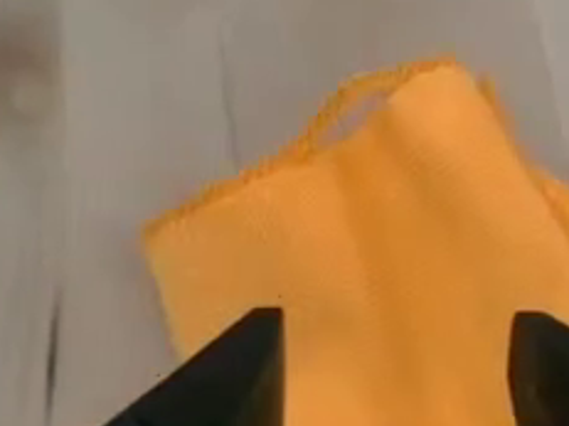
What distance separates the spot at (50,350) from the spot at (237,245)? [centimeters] 5.9 centimeters.
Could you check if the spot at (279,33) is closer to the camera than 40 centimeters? Yep.
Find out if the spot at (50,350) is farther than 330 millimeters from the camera Nope.
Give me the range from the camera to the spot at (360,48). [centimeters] 24.0 centimeters.
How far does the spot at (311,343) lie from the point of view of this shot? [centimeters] 19.8 centimeters.
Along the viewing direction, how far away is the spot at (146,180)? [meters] 0.229 meters.
